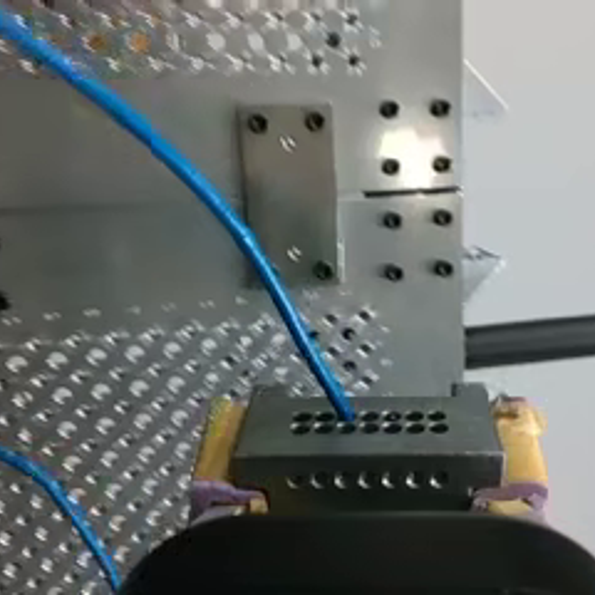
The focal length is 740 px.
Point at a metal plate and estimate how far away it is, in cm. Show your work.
Pixel: (286, 187)
Edges: (283, 105), (294, 286)
Size in the image = sqrt((294 - 283)^2 + (286 - 105)^2) = 181 px
Physical size ≈ 9.7 cm
Depth = focal length * physical size / size in the image = 740 * 9.7 / 181 = 39.7 cm
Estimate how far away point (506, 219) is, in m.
0.470
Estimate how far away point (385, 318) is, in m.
0.438
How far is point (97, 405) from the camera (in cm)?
41.3
